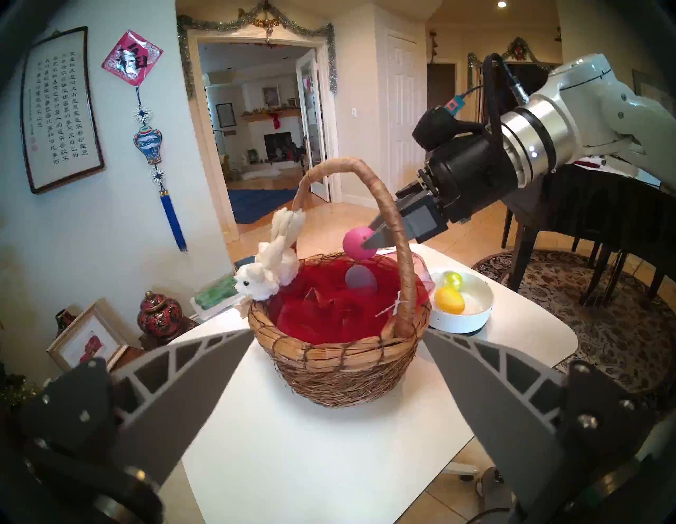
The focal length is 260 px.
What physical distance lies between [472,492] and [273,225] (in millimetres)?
403

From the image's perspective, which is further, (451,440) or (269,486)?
(451,440)

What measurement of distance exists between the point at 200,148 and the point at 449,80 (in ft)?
12.710

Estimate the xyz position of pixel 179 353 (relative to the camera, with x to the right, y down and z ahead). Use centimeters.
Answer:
(-5.0, 2.9, 7.6)

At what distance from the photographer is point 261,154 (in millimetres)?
4816

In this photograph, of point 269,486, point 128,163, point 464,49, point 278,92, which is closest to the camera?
point 269,486

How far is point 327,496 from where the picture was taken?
0.765ft

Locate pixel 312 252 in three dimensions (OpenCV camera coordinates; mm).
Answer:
(-242, -109, 2465)

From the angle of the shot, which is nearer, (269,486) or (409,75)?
(269,486)

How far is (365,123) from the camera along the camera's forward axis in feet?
9.665

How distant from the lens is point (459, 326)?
39.0 cm

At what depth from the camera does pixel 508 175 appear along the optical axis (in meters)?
0.220

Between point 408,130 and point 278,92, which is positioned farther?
point 278,92

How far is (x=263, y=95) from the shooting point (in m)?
4.210

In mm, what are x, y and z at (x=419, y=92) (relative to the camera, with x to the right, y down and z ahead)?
(1078, -2268, 3143)

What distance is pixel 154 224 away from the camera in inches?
47.92

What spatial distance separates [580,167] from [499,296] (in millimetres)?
903

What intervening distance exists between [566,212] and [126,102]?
202.5 cm

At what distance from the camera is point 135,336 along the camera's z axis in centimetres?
124.5

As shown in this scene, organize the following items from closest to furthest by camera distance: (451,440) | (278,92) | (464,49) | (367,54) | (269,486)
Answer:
(269,486) → (451,440) → (367,54) → (464,49) → (278,92)

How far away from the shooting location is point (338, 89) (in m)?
2.998

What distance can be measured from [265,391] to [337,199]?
11.772 ft

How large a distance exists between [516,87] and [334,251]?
223.8 cm
